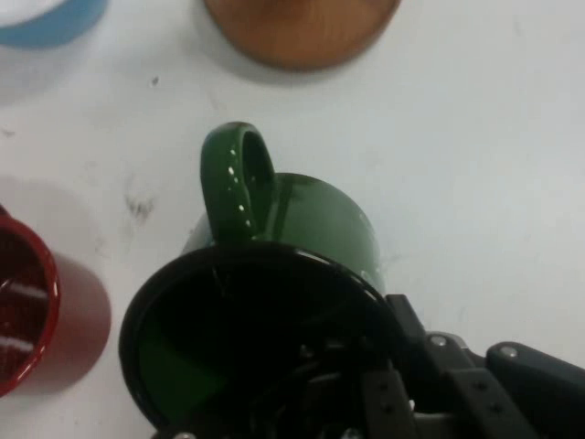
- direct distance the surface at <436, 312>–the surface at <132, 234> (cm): 20
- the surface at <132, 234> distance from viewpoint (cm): 37
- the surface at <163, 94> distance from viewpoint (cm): 40
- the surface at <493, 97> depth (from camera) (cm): 39
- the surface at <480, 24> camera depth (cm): 41
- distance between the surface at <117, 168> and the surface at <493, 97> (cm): 27
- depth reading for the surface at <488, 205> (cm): 37
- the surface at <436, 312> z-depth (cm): 35
